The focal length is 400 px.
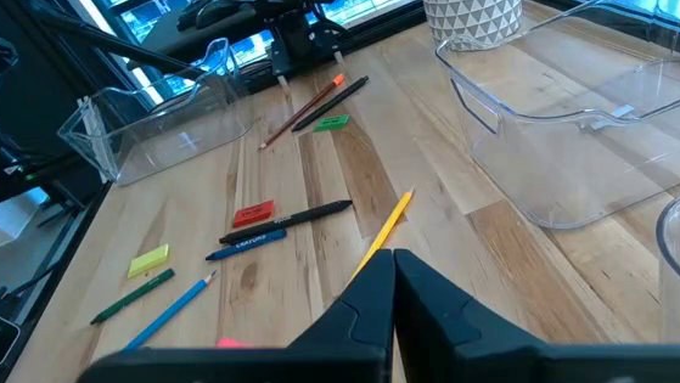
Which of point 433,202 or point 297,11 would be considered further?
point 297,11

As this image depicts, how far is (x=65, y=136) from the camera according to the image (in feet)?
1.921

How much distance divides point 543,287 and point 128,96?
2.366ft

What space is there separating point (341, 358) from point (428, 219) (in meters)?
0.320

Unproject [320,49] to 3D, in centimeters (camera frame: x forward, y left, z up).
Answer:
(69.9, 3.3, 25.0)

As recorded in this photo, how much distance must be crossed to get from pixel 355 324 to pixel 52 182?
926 mm

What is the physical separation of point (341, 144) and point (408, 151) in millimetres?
96

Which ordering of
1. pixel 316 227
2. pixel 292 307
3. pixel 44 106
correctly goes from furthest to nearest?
1. pixel 44 106
2. pixel 316 227
3. pixel 292 307

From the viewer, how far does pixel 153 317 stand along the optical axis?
372 mm

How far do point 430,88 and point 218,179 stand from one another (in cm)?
30.7

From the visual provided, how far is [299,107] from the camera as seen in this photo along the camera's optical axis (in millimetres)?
617

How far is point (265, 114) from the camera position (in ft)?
2.110

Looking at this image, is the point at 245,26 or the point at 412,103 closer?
the point at 412,103

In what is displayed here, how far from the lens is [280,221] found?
40.4 centimetres

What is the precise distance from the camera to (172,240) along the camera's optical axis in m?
0.462

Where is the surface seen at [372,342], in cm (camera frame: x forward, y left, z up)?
(5.9, -0.5, -2.3)

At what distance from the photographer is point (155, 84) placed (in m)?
0.718

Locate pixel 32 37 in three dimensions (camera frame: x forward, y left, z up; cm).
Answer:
(61.8, 46.5, 23.3)

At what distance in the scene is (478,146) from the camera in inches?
14.38

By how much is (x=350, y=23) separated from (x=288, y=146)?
352 mm

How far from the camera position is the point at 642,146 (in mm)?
270

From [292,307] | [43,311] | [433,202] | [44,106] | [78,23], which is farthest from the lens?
[44,106]

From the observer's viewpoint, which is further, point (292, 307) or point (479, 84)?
point (479, 84)
